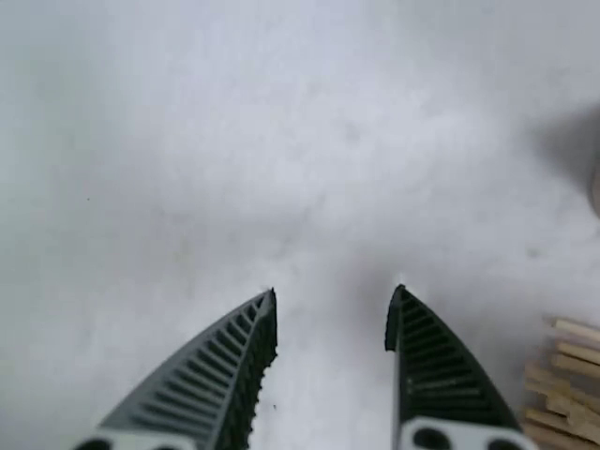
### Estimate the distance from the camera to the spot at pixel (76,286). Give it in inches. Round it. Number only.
7

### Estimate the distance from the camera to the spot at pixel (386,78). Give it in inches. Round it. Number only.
7

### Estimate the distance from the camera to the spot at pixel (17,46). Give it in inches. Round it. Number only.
7

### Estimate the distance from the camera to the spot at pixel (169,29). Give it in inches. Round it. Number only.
7

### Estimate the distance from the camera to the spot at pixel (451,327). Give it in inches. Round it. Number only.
7

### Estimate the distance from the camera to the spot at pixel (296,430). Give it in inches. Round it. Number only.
7

